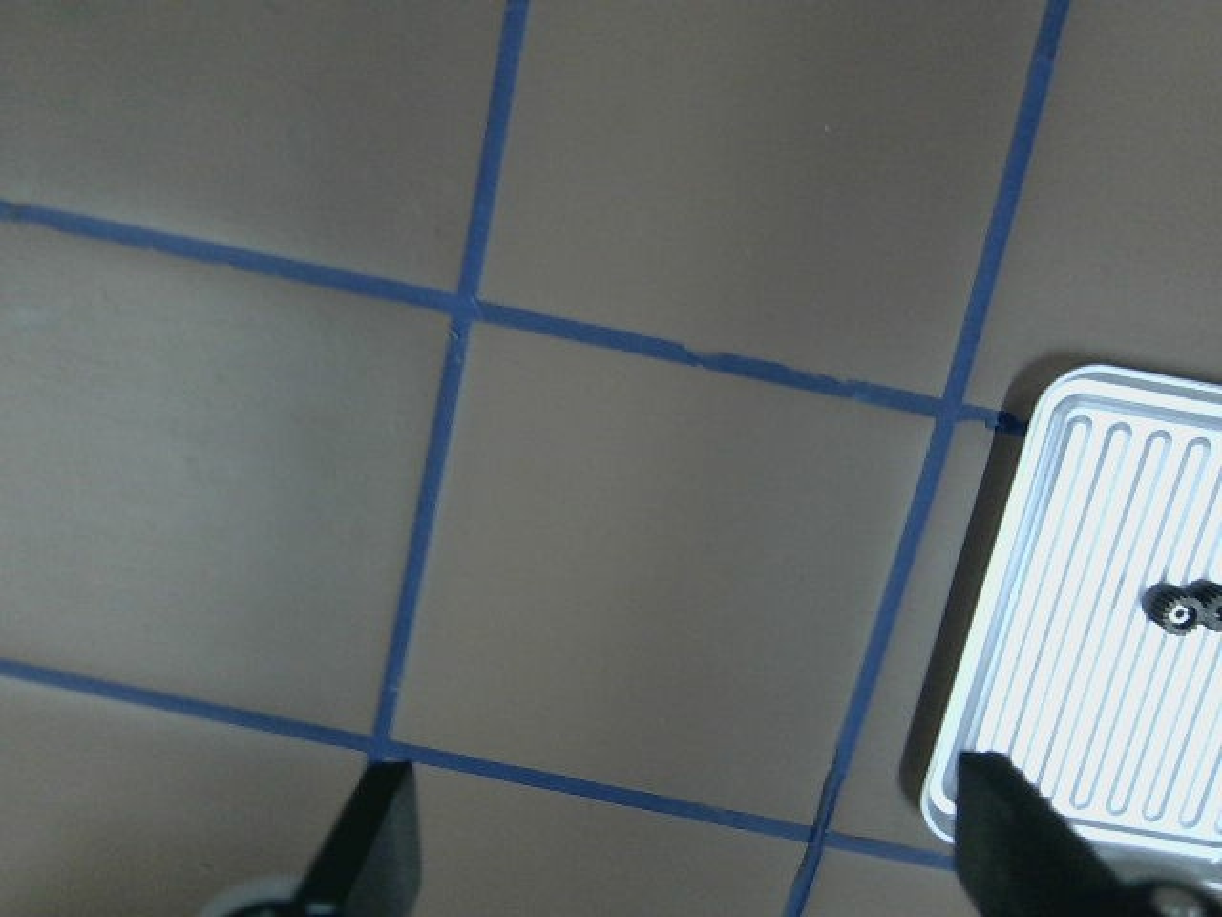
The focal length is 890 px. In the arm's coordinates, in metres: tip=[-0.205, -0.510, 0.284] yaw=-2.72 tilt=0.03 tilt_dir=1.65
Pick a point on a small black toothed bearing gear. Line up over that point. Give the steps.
Small black toothed bearing gear: pixel (1173, 610)
Where the gripper would land: (645, 494)
Gap right in the picture ≈ 0.263 m
Gap up in the picture ≈ -0.062 m
Picture right, in the arm's axes = (cos(yaw), sin(yaw)) = (cos(-2.72), sin(-2.72)) = (-0.912, -0.409)
Picture up, in the arm's axes = (-sin(yaw), cos(yaw)) = (0.409, -0.912)
Move = gap right × picture right + gap up × picture up = 0.263 × (-0.912, -0.409) + (-0.062) × (0.409, -0.912) = (-0.265, -0.051) m
Goal = tip + move = (-0.205, -0.510) + (-0.265, -0.051) = (-0.470, -0.561) m
Distance to move = √((-0.265)² + (-0.051)²) = 0.270 m
Lined up already (within 0.02 m)? 0.270 ≥ 0.02, so no
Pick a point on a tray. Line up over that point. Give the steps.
Tray: pixel (1100, 702)
Where the gripper would land: (645, 494)
Gap right in the picture ≈ 0.237 m
Gap up in the picture ≈ -0.115 m
Picture right, in the arm's axes = (cos(yaw), sin(yaw)) = (cos(-2.72), sin(-2.72)) = (-0.912, -0.409)
Picture up, in the arm's axes = (-sin(yaw), cos(yaw)) = (0.409, -0.912)
Move = gap right × picture right + gap up × picture up = 0.237 × (-0.912, -0.409) + (-0.115) × (0.409, -0.912) = (-0.263, 0.008) m
Goal = tip + move = (-0.205, -0.510) + (-0.263, 0.008) = (-0.468, -0.502) m
Distance to move = √((-0.263)² + 0.008²) = 0.263 m
Lined up already (within 0.02 m)? 0.263 ≥ 0.02, so no
